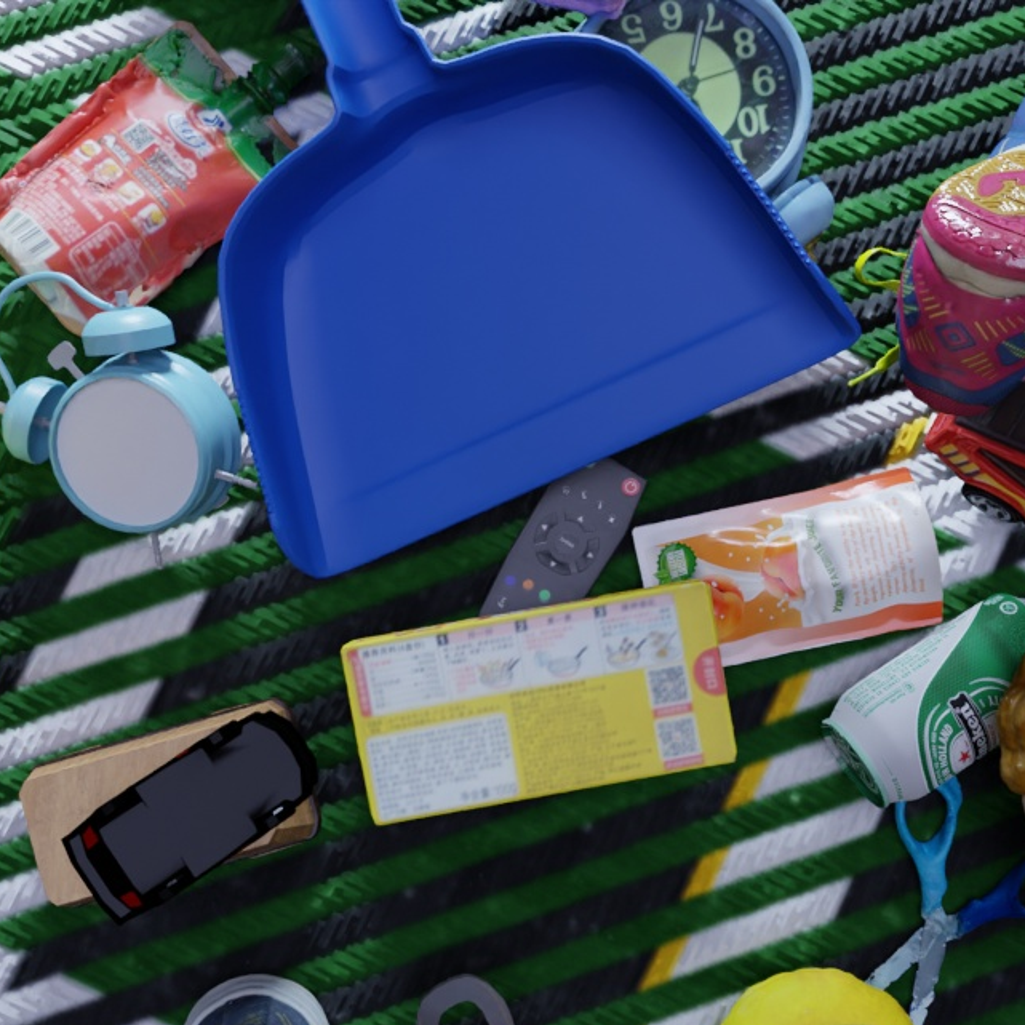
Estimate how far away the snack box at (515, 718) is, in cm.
60.0
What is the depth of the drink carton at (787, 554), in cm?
62.3
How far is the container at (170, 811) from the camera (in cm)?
58.5
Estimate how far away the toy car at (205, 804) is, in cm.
53.7
